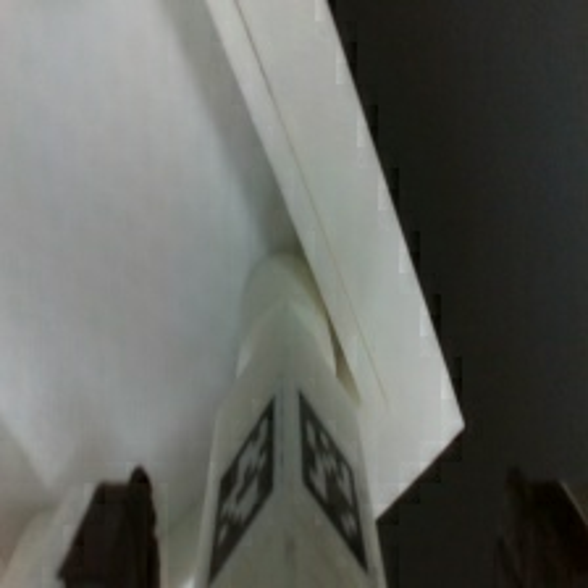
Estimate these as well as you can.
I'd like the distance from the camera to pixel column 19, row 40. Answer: Approx. 5.2 inches
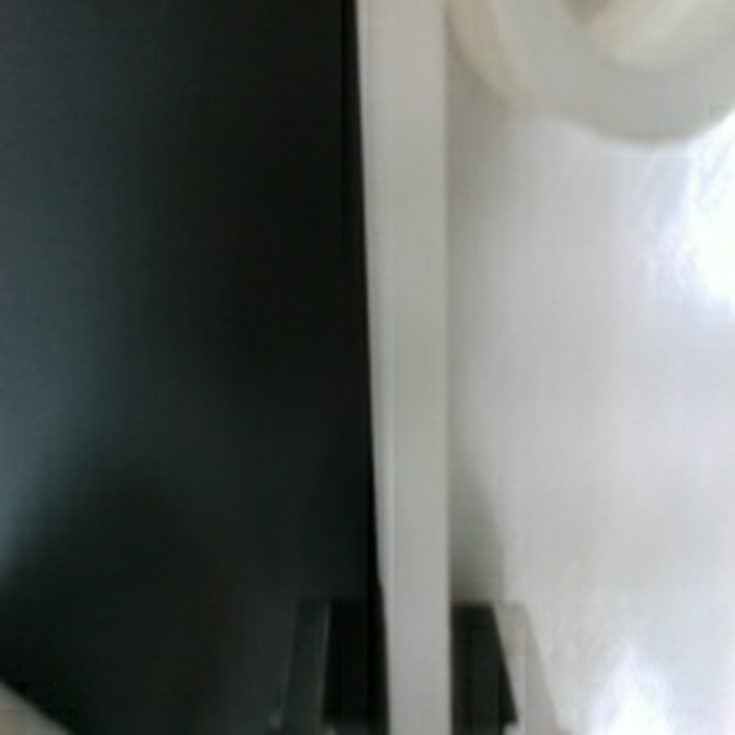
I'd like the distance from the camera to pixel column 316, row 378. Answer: Approx. 3.4 inches
